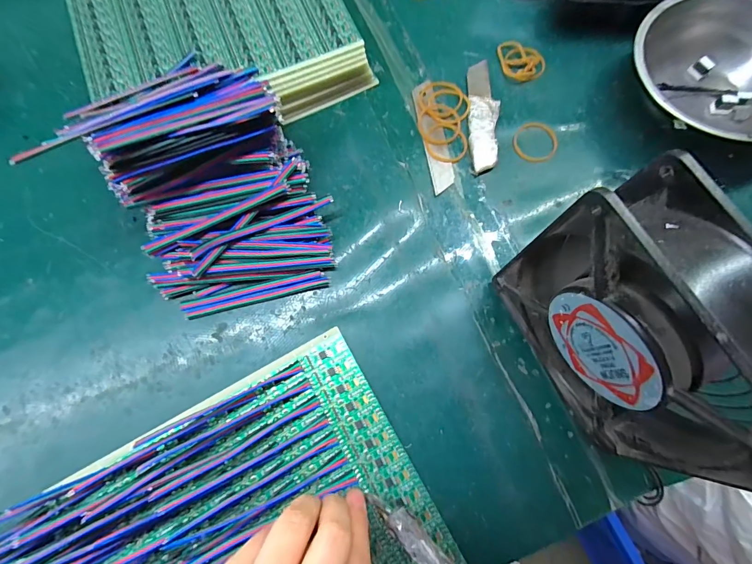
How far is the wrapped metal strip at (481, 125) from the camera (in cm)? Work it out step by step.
Endpoints: (483, 60), (485, 172)
Real size ≈ 8.6 cm
Apparent size = √((485 - 483)² + (172 - 60)²) = 112 px
Focal length ≈ 360 px
Depth = focal length × real size / apparent size = 360 × 8.6 / 112 = 27.6 cm
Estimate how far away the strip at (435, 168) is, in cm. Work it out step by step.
Endpoints: (420, 84), (446, 189)
Real size ≈ 8.2 cm
Apparent size = √((446 - 420)² + (189 - 84)²) = 108 px
Depth = focal length × real size / apparent size = 360 × 8.2 / 108 = 27.3 cm
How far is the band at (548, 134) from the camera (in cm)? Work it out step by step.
Endpoints: (512, 143), (558, 143)
Real size ≈ 3.5 cm
Apparent size = 558 - 512 = 46 px
Depth = focal length × real size / apparent size = 360 × 3.5 / 46 = 27.4 cm
